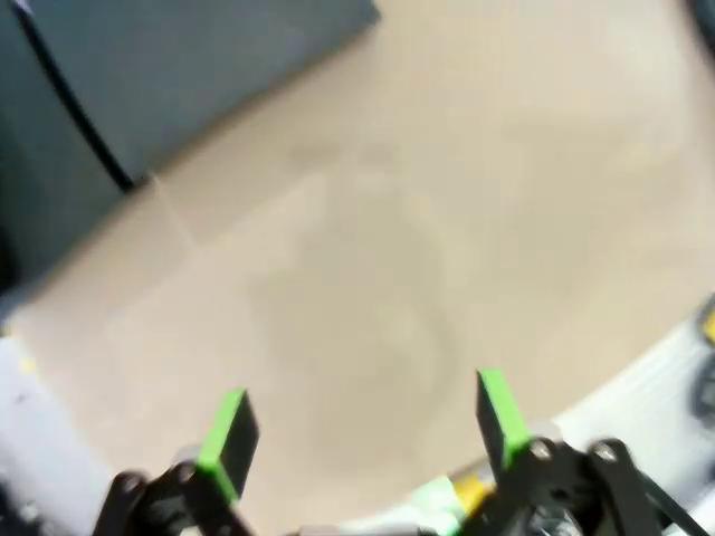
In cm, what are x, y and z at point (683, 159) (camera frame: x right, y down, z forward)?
(34.4, -12.2, 31.8)

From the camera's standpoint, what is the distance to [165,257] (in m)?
0.333

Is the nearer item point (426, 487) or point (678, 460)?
point (426, 487)

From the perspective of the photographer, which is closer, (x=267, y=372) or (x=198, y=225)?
(x=198, y=225)

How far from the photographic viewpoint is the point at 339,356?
35.3cm

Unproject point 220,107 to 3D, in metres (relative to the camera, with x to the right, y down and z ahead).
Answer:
(-0.094, -0.113, 0.250)

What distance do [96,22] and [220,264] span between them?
8.89 inches

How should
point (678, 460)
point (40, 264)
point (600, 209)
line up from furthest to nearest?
point (678, 460) > point (600, 209) > point (40, 264)

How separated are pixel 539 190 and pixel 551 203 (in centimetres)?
1.7

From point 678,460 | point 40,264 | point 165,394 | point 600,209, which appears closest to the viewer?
point 40,264

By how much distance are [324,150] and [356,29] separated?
10.4 centimetres

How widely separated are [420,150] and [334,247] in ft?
0.351

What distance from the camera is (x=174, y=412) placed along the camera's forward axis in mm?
363

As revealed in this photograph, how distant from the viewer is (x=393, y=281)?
13.40 inches

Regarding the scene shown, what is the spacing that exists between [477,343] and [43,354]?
0.462 meters

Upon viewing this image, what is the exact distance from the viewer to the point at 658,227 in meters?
0.333

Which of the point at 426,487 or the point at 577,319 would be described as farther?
the point at 426,487

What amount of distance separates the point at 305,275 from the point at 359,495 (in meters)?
0.244

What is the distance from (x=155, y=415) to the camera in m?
0.364

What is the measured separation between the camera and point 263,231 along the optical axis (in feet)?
1.083

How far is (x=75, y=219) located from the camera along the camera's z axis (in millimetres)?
259

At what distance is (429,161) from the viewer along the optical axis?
321 millimetres

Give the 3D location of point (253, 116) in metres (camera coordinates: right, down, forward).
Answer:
(-0.088, -0.130, 0.311)
